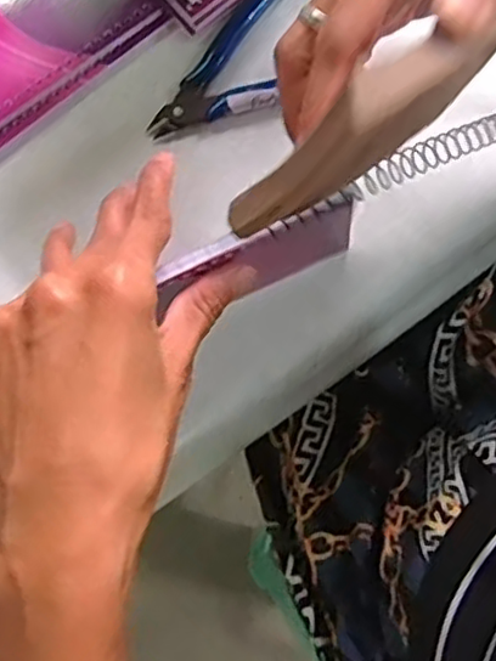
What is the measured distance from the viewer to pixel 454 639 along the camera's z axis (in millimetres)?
377

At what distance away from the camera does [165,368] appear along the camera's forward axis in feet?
0.860

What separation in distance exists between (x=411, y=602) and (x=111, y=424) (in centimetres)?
23.8

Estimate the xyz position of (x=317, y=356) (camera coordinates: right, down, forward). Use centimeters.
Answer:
(3.5, 1.1, 37.1)

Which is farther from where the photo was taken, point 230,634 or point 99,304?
point 230,634

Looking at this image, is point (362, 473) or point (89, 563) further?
point (362, 473)

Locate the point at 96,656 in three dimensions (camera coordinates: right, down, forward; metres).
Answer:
(-0.043, 0.090, 0.228)

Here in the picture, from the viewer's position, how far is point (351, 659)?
44.0cm

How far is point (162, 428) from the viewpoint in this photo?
0.249 metres

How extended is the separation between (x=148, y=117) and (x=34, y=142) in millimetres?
63

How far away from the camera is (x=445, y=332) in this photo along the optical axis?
1.528 ft

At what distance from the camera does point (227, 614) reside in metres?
1.192

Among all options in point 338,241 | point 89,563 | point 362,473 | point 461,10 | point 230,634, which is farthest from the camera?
point 230,634

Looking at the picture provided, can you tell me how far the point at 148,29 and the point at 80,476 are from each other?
246mm

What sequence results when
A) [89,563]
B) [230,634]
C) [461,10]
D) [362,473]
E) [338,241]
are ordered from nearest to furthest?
[461,10]
[89,563]
[338,241]
[362,473]
[230,634]

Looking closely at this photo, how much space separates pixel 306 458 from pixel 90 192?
231 millimetres

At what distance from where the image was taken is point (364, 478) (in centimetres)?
46.3

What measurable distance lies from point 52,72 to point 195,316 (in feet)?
0.567

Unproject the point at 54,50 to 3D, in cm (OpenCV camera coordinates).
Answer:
(-10.3, -14.9, 36.5)

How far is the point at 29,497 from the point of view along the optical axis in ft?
0.767

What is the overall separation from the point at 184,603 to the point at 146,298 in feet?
3.334

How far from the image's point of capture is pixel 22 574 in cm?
23.0
